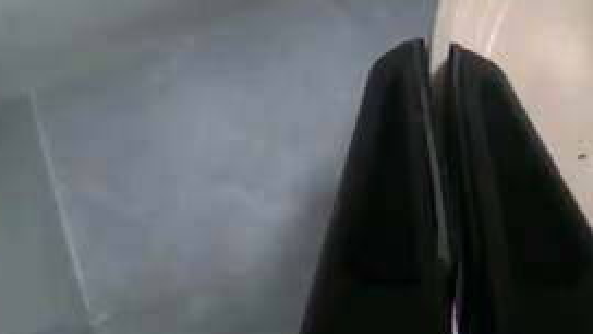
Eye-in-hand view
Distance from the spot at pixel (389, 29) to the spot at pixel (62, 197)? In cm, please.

around 37.5 centimeters

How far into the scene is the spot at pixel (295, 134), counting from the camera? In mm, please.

around 722 millimeters

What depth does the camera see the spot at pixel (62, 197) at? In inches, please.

around 29.8 inches

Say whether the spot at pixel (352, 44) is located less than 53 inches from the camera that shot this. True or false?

true

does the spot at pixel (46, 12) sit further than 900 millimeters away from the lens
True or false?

false

